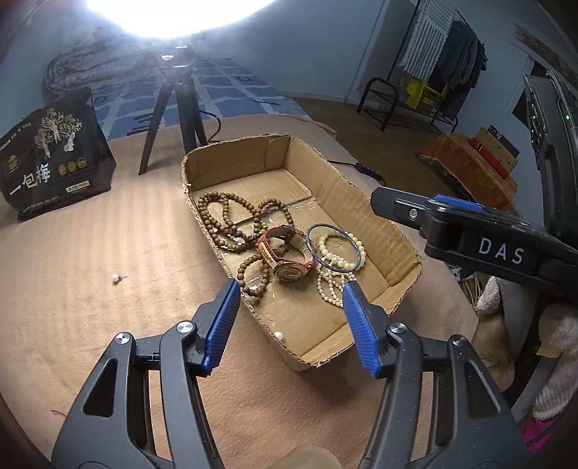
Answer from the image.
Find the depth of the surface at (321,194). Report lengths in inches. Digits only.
12.2
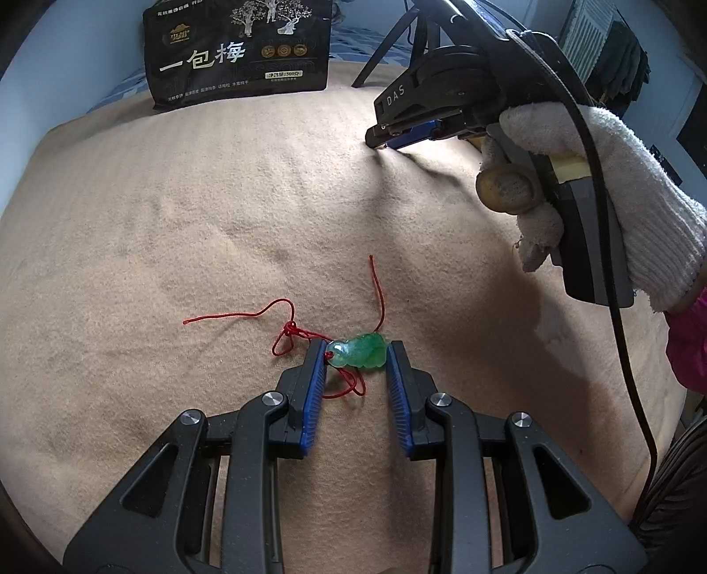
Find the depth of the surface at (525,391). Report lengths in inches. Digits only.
4.9
